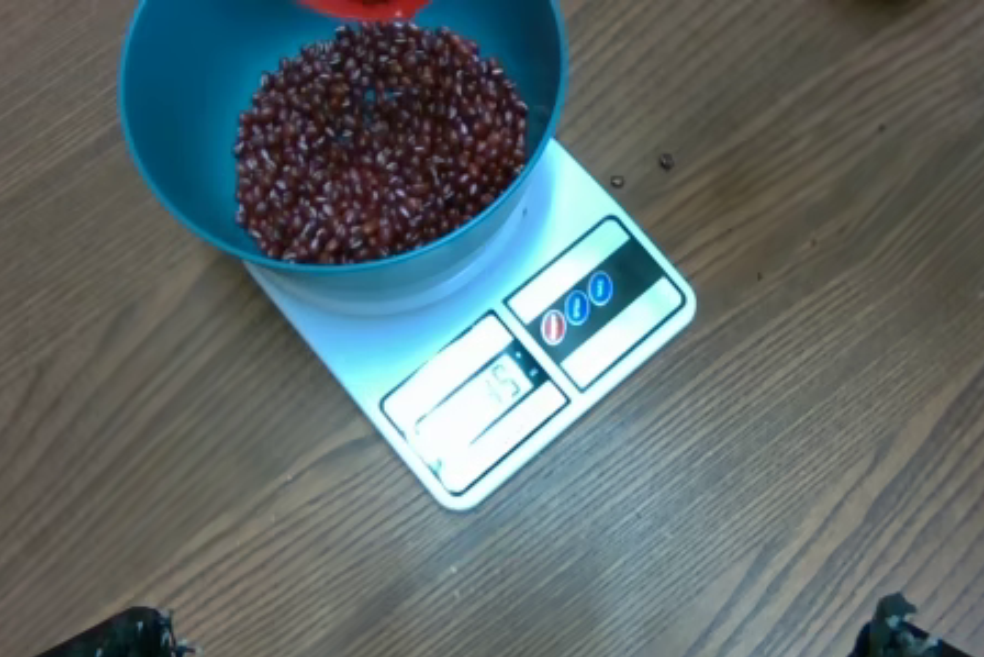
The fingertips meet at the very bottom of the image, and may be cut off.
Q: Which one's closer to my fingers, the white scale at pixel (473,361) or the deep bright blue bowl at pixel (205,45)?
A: the white scale
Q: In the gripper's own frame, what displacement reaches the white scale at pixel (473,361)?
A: left: 23 mm, down: 56 mm, forward: 229 mm
